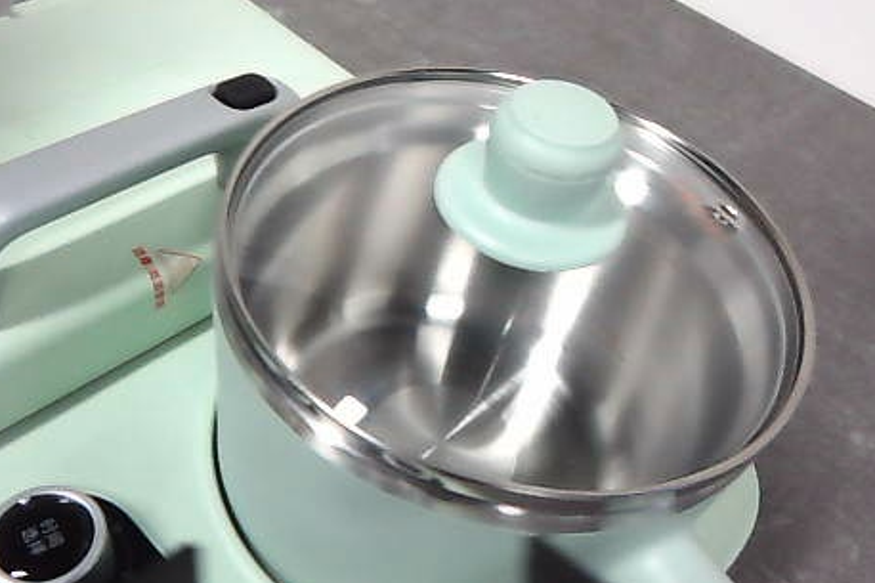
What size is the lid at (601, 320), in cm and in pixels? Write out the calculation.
Physical span: about 15.1 cm
Opposite edges: (226, 219), (804, 375)
Span in pixels = sqrt((804 - 226)^2 + (375 - 219)^2) = 599 px
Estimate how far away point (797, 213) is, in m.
0.503
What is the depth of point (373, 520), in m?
0.200
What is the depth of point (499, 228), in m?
0.206
